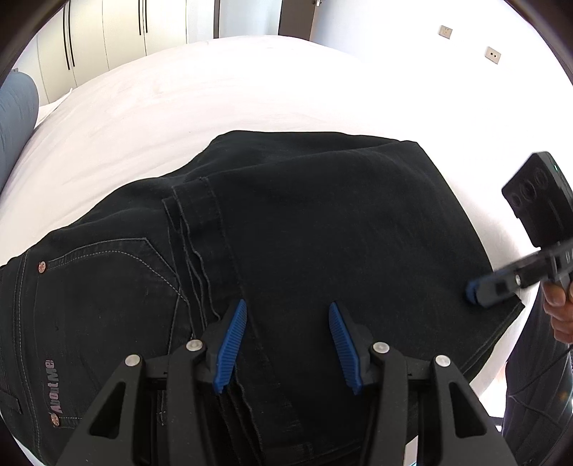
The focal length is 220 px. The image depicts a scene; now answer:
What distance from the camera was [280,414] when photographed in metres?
0.102

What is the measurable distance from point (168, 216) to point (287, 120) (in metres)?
0.209

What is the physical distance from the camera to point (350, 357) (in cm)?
8.0

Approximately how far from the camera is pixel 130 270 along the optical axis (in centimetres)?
14.1

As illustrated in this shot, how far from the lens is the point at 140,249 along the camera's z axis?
14.9 cm

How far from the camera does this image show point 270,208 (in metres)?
0.158

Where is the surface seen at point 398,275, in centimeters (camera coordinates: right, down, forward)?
(8.6, 2.3, 15.3)

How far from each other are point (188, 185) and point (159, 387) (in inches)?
5.56

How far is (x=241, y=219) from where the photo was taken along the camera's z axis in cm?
15.3

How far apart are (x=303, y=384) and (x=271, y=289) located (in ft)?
0.206

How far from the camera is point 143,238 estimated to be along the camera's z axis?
153mm

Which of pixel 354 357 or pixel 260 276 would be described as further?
pixel 260 276

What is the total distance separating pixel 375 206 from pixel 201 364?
0.165m

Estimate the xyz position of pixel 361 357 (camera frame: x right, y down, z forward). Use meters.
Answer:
(0.030, 0.045, 0.076)

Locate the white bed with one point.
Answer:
(214, 89)

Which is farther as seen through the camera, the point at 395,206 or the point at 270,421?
the point at 395,206

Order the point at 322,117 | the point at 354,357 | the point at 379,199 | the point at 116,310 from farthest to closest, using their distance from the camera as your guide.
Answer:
the point at 322,117 → the point at 379,199 → the point at 116,310 → the point at 354,357

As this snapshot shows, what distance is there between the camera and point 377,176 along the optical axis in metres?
0.176
